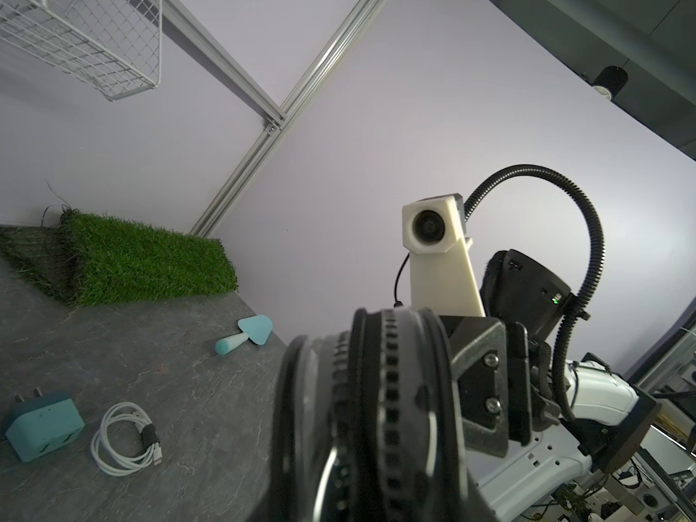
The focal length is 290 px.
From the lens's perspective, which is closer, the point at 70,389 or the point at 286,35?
the point at 70,389

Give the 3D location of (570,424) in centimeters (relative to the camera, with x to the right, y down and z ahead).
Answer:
(30.3, 20.8, 38.5)

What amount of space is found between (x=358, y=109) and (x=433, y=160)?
0.777ft

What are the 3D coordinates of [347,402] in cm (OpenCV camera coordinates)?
(0.0, 3.1, 7.0)

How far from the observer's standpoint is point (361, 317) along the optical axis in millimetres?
85

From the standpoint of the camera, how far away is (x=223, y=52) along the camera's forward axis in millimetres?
541

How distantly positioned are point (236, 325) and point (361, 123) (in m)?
0.560

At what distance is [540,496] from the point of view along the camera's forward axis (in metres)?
0.376

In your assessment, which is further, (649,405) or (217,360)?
(217,360)

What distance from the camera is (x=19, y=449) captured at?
0.923 feet

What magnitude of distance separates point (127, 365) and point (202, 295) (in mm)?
247

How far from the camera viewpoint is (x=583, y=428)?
1.227 ft

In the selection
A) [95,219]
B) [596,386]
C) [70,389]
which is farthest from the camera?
[95,219]

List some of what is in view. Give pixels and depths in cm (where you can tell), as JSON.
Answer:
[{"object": "loose teal adapter", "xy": [42, 424], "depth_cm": 29.1}, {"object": "coiled cable", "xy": [123, 431]}]

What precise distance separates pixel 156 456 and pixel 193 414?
86mm

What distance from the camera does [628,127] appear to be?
641 millimetres

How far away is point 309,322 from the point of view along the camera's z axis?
786mm

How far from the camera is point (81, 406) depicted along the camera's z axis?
0.348 m
